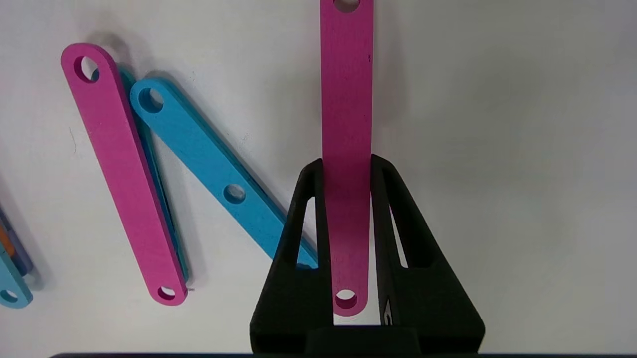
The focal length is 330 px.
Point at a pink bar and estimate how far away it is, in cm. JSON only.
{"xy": [346, 26], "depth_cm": 10.6}
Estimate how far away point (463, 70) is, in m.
0.121
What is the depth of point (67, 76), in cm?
12.1
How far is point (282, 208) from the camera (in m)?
0.152
